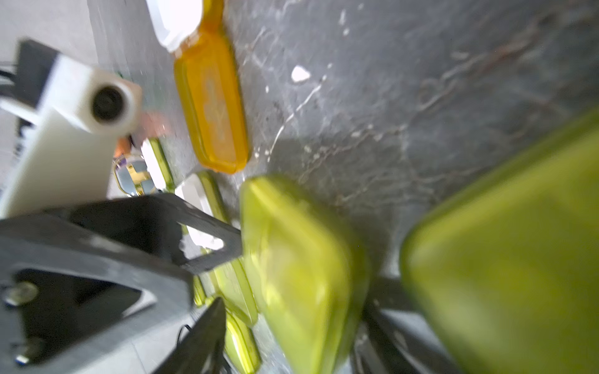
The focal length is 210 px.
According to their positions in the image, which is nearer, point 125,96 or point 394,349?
point 394,349

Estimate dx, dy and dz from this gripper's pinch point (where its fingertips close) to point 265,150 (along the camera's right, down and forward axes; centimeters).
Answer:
(-1.4, -7.0, 2.2)

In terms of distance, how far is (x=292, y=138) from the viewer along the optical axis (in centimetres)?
9.9

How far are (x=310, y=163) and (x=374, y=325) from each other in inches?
2.47

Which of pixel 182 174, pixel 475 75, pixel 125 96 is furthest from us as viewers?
pixel 182 174

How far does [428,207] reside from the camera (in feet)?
0.210

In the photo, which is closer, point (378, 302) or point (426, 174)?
point (426, 174)

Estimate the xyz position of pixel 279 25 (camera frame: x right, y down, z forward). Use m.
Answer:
(-0.004, -0.061, 0.085)

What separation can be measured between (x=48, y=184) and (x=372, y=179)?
15.2cm

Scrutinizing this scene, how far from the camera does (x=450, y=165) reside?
57 millimetres

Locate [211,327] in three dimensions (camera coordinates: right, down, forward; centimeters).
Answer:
(-2.8, 4.7, 7.6)

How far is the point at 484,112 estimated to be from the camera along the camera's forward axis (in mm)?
49

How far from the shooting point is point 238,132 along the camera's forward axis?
0.403 feet

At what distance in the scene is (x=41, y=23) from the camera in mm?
448

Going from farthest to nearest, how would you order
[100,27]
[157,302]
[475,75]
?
[100,27]
[157,302]
[475,75]

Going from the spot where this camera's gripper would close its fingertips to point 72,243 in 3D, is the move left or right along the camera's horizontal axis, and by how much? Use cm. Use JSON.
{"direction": "left", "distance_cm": 8.1}

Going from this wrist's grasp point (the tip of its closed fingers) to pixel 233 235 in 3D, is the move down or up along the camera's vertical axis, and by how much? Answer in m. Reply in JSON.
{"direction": "up", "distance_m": 0.021}

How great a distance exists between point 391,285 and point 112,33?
0.464 metres

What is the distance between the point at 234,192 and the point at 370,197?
0.376ft

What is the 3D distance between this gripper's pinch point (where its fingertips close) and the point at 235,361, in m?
0.215

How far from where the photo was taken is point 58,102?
3.83 inches

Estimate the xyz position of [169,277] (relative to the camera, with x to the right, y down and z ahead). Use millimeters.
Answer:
(-47, 33, 83)

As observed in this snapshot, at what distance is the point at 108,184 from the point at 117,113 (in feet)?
0.136

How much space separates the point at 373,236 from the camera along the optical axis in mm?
82

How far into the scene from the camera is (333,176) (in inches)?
3.44

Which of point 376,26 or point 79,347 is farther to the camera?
point 79,347

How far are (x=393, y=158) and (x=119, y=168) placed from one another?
0.458 meters
